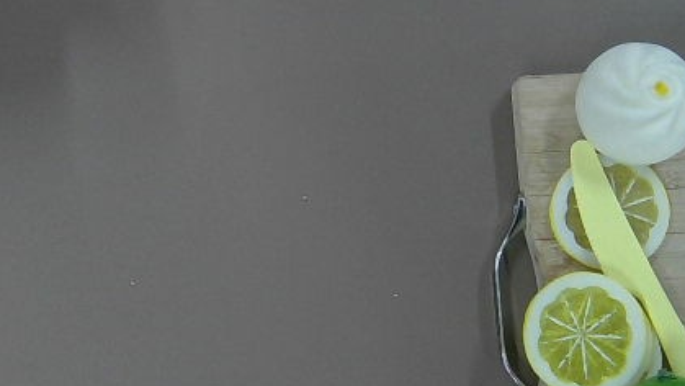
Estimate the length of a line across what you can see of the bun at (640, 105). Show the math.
Actual size ~ 5.8 cm
Edge pixels: (640, 43), (640, 166)
Apparent size = 166 - 43 = 123 px
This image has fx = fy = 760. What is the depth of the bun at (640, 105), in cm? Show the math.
Distance = focal length * actual size / apparent size = 760 * 5.8 / 123 = 35.8 cm
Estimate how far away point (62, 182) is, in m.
0.411
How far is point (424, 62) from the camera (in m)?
0.411
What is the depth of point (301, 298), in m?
0.397
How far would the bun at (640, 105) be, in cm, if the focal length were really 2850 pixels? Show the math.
Distance = focal length * actual size / apparent size = 2850 * 5.8 / 123 = 134.4 cm
